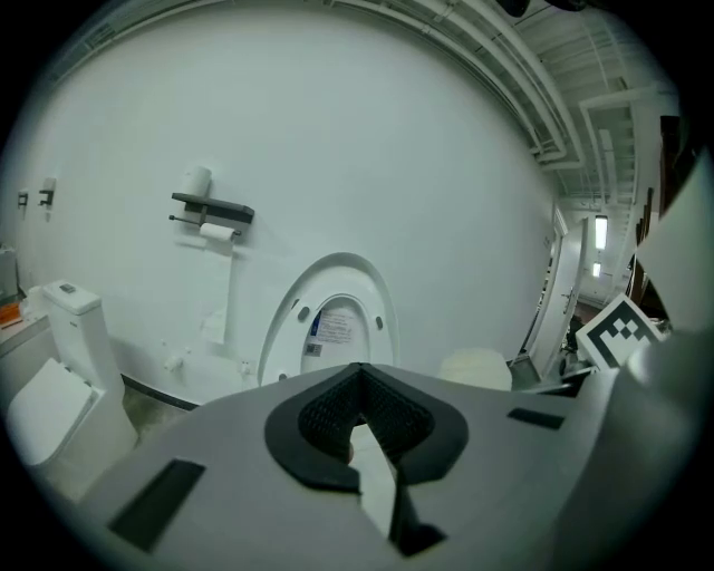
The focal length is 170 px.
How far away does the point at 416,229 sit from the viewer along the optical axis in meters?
0.703

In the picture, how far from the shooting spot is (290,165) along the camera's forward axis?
1.660 feet

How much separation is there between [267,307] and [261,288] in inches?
3.00

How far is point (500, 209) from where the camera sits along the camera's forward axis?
0.858m

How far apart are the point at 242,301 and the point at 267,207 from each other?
35.6 centimetres

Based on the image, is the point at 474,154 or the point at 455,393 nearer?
the point at 455,393

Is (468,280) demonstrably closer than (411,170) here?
No

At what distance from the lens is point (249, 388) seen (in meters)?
0.634

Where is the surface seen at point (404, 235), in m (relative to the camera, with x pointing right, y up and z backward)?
(0.200, 0.208, -0.692)

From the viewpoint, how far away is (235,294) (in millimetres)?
548

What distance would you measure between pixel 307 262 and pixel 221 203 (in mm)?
346

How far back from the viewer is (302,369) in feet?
1.523

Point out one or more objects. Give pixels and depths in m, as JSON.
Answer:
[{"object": "lid", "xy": [330, 325], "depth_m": 0.501}]

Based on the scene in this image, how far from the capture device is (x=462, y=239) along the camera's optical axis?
2.610 feet

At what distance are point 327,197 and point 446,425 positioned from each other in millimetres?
657

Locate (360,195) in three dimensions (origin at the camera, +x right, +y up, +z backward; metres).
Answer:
(0.012, 0.342, -0.603)

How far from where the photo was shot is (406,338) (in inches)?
32.37
